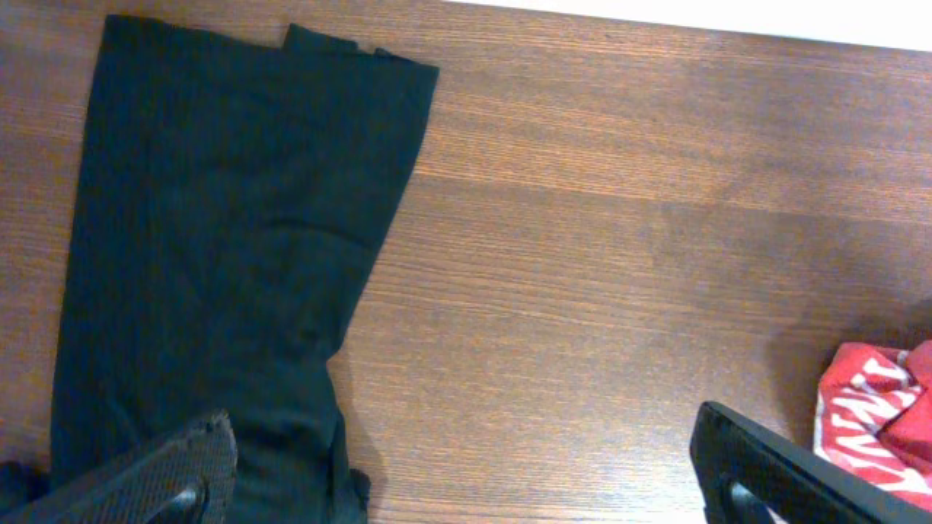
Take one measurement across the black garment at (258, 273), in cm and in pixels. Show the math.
Real size: about 22.4 cm
Opposite edges: (72, 243), (361, 290)
Size in pixels = sqrt((361 - 72)^2 + (290 - 243)^2) = 293 px
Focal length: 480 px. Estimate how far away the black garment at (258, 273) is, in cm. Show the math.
Distance = focal length * real size / size in pixels = 480 * 22.4 / 293 = 36.7 cm
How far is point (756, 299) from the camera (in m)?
0.374
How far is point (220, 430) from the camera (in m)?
0.090
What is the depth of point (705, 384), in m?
0.366
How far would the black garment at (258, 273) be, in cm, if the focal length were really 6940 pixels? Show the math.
Distance = focal length * real size / size in pixels = 6940 * 22.4 / 293 = 530.6 cm
